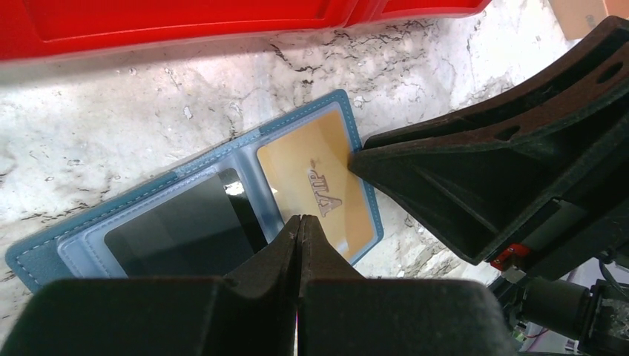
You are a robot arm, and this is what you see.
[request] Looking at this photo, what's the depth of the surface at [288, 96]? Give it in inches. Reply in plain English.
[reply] From the viewpoint of this photo, the surface at [288, 96] is 6.3 inches away.
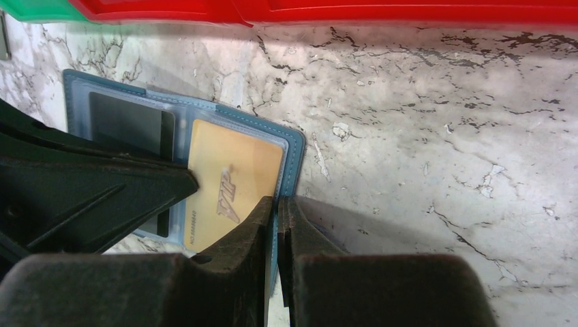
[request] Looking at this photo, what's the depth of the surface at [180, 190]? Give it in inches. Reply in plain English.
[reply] From the viewpoint of this photo, the surface at [180, 190] is 6.5 inches away.
